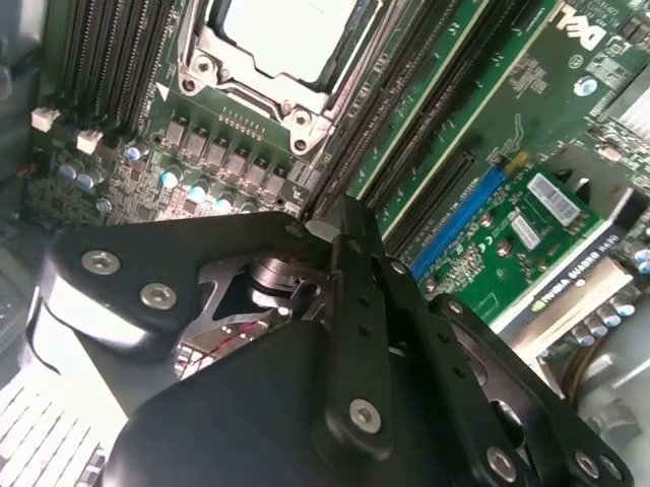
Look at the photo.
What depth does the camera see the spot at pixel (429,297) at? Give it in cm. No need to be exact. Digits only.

19

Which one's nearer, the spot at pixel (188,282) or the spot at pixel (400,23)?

spot at pixel (188,282)

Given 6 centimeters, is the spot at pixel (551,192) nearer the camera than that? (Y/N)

N

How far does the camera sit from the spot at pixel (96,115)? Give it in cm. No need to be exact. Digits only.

18

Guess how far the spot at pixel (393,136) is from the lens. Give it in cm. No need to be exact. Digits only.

18

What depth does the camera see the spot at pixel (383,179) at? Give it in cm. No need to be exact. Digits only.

19

